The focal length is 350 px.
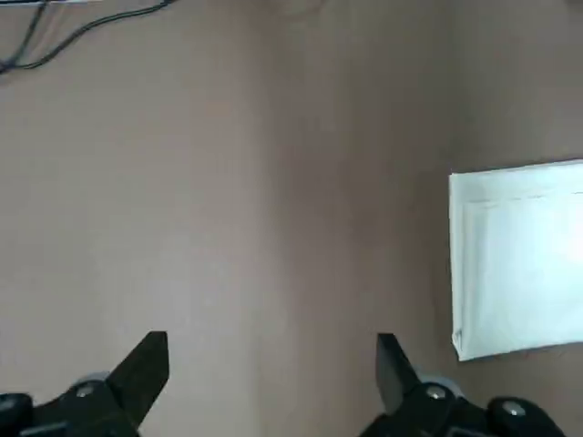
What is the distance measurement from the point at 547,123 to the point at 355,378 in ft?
1.44

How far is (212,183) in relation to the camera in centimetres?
45.5

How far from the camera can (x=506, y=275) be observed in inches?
19.12

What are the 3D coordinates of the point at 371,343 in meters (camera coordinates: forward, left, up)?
(0.489, -0.108, -0.167)

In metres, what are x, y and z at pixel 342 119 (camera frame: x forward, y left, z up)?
(0.459, -0.065, 0.135)

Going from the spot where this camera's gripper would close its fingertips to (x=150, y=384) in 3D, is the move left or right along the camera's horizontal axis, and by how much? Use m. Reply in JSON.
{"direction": "left", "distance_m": 0.042}

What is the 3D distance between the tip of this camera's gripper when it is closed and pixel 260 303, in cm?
32.4

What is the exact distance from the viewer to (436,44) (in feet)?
1.50

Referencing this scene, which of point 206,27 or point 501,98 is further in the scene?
point 501,98

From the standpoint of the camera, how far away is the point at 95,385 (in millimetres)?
99

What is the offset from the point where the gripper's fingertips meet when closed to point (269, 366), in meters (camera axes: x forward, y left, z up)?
(0.326, 0.024, -0.145)

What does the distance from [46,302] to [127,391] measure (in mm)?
440

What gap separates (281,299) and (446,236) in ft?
0.80

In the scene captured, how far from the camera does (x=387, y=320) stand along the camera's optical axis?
0.49m

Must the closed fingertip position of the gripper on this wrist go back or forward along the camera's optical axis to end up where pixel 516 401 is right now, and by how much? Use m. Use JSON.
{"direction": "back", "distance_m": 0.066}

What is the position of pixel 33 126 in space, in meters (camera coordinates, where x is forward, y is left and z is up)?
(0.434, 0.322, 0.121)

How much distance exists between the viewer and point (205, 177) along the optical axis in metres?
0.45

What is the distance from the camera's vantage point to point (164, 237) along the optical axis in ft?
1.50

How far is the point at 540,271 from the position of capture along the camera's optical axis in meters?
0.49

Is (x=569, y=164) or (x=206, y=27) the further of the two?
(x=569, y=164)

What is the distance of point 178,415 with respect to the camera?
47.9 cm

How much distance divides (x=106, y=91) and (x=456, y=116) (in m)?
0.45

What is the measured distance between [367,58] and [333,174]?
0.15m

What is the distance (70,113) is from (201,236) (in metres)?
0.22

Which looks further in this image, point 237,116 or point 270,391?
point 270,391
